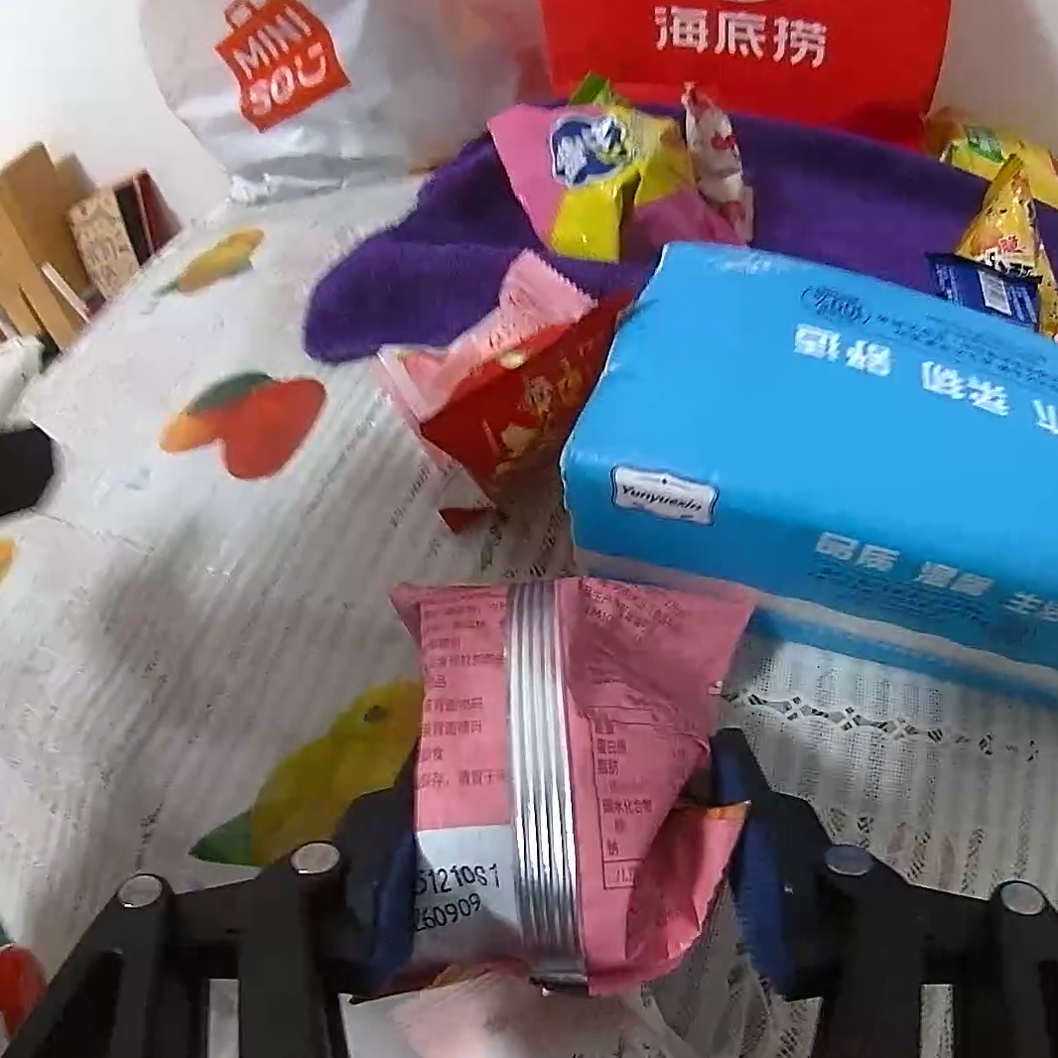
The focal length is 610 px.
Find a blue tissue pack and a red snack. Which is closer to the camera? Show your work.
Blue tissue pack: at (898, 467), depth: about 10.0 cm
Red snack: at (521, 408), depth: about 12.6 cm
Depths: 10.0 < 12.6
Answer: blue tissue pack
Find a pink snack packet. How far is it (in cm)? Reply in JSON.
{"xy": [571, 735], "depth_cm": 8.9}
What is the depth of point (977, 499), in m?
0.096
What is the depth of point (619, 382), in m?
0.116
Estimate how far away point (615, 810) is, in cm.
8.5
